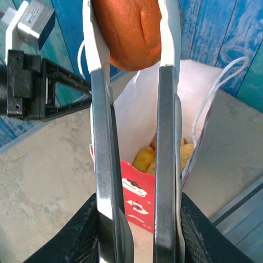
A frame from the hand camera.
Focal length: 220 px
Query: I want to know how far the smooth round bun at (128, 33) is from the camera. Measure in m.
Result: 0.119 m.
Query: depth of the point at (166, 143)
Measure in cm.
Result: 8.5 cm.
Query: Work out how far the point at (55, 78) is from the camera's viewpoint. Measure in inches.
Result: 9.3 in.
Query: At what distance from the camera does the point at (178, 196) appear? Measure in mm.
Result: 81 mm.
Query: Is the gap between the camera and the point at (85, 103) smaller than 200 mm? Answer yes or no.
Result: No.
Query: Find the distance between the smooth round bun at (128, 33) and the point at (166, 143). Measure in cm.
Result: 7.0 cm.
